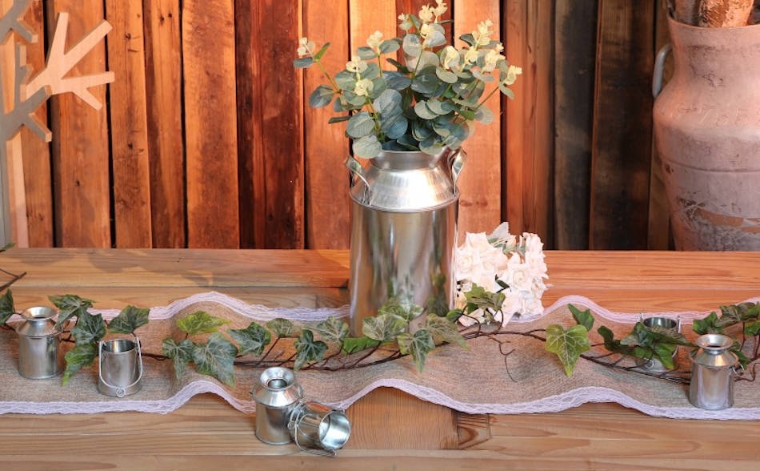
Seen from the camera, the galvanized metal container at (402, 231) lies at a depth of 1.61m.
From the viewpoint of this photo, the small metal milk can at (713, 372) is 1.52m away.
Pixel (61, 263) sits 1.89m from the camera.
